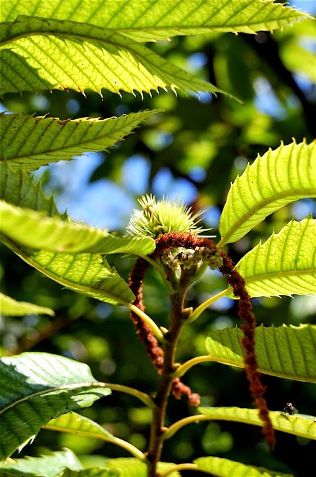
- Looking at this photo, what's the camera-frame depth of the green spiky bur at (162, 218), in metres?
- Somewhere near 0.366 m.
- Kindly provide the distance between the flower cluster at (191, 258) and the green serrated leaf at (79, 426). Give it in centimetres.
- Best guess: 10.3 cm.
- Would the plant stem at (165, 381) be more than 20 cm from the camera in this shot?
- yes
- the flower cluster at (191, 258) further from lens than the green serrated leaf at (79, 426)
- no
